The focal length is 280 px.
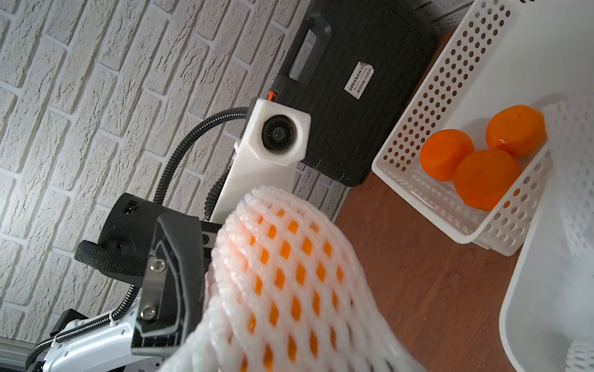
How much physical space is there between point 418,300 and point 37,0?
0.83 metres

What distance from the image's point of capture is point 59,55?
0.56 meters

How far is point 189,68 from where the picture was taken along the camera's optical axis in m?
0.64

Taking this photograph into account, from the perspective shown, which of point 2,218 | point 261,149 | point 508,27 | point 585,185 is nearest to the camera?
point 261,149

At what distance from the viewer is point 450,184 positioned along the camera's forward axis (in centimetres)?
44.5

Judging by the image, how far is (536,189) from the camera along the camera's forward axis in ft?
0.96

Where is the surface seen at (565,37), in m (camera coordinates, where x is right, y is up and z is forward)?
(0.349, 0.178, 0.376)

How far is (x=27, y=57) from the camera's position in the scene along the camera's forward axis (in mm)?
543

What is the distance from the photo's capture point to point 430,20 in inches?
25.98

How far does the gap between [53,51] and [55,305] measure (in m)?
0.50

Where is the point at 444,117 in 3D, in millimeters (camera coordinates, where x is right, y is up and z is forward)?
(259, 111, 504)

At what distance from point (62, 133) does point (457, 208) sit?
74.3 cm

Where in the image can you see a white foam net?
[290,300]

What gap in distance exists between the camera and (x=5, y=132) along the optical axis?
550 millimetres

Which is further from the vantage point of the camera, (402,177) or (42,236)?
(42,236)

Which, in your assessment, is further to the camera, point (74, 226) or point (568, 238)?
point (74, 226)

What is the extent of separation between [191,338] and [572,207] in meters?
0.33

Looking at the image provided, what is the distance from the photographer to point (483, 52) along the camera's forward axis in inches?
18.69
